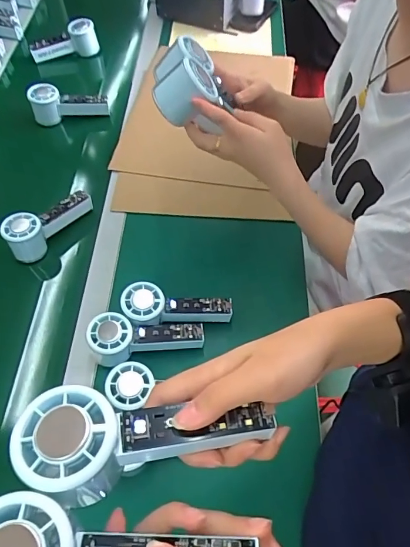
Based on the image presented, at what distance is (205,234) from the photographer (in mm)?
731

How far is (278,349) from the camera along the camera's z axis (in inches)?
10.46

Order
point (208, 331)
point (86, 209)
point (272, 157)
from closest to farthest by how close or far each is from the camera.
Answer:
1. point (272, 157)
2. point (208, 331)
3. point (86, 209)

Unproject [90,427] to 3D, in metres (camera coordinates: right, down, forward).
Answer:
(-0.066, 0.088, 0.240)

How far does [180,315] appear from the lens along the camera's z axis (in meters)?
0.578

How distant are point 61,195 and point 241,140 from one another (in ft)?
1.981

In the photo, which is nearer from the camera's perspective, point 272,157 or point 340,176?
point 272,157

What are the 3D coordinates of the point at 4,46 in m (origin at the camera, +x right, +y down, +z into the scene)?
(-0.452, -0.513, 0.946)

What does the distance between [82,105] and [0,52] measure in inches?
10.59

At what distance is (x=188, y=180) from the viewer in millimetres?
741

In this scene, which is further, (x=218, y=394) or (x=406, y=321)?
(x=406, y=321)

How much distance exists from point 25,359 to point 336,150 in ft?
1.822

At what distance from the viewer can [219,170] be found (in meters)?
0.728

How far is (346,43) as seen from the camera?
2.087 ft

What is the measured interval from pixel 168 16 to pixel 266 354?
3.395ft

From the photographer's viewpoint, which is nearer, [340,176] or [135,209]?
[340,176]

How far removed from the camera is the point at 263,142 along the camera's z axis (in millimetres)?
515

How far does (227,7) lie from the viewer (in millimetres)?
962

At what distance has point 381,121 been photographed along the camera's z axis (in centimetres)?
50.4

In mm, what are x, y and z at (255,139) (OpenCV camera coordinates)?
(62, -164, 512)

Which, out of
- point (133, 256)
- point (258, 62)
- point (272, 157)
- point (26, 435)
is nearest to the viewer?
point (26, 435)

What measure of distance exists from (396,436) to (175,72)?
41.7 centimetres

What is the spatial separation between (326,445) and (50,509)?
1.080 ft
